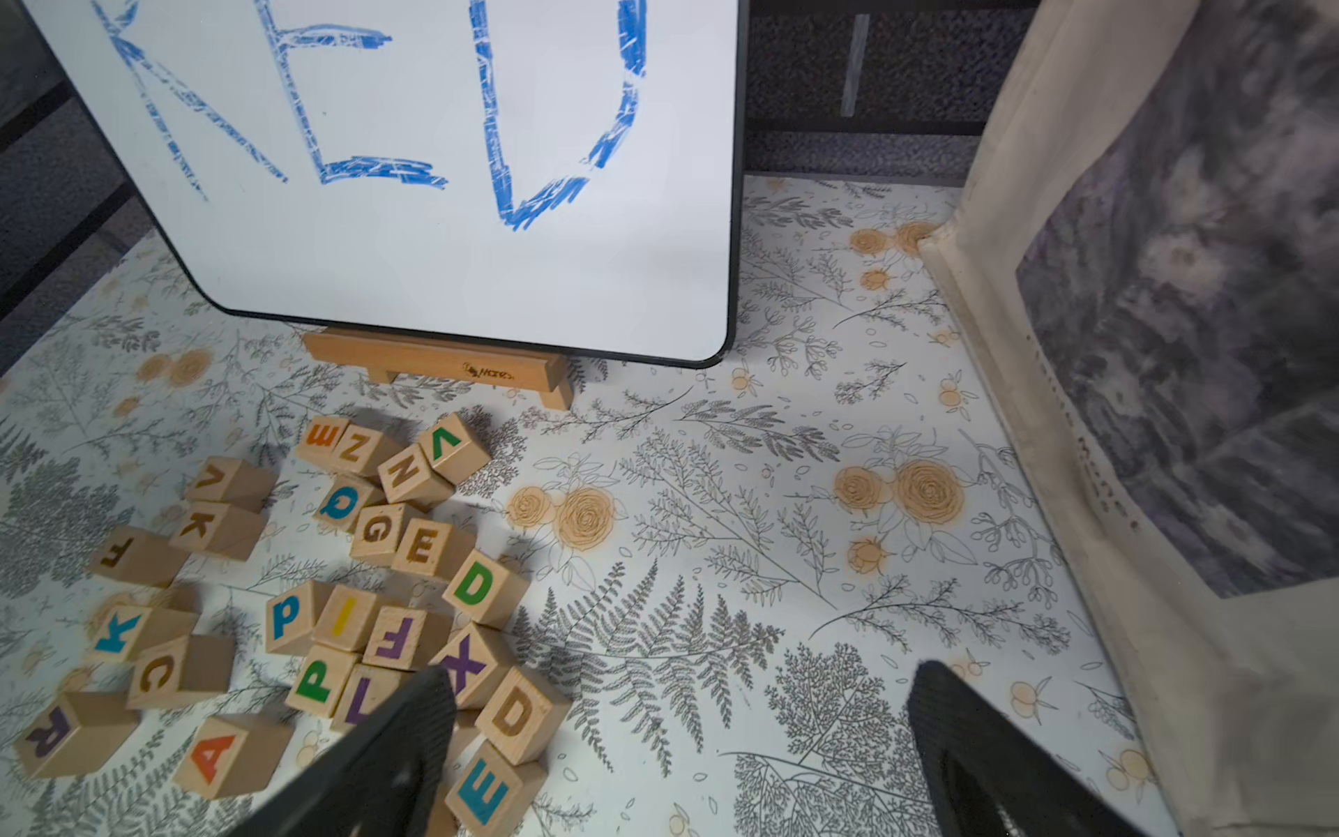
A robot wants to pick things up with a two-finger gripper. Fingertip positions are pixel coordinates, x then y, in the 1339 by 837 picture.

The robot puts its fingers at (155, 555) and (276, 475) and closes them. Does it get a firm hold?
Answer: No

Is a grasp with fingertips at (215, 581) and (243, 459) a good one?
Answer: Yes

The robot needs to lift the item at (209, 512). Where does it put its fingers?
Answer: [[222, 575], [255, 458]]

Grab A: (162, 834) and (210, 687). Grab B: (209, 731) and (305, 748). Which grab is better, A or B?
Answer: B

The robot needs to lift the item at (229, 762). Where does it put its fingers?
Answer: [[208, 825], [304, 696]]

